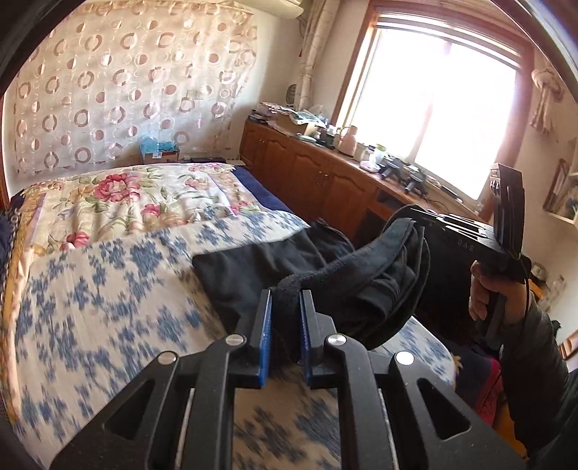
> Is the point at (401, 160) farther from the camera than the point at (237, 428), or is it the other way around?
the point at (401, 160)
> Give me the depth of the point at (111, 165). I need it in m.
1.35 m
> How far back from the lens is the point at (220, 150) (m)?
1.98 m
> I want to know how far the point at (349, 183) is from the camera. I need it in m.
1.34 m
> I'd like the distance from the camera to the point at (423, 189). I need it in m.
1.18 m
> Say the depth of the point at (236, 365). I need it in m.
0.07 m
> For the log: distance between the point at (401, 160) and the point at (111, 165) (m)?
2.36 m
